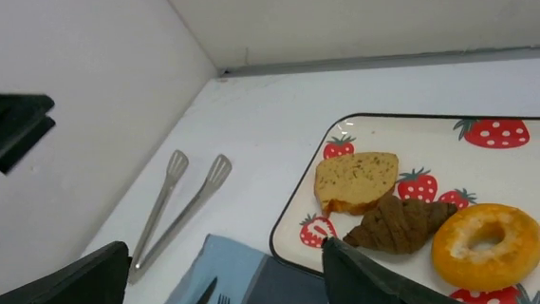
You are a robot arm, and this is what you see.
1. After a horizontal flip of this photo, the donut would be on which side of the gripper: left or right?
Left.
2. Does a leftward nudge carry the donut toward the centre or away from the centre of the image?
Toward the centre.
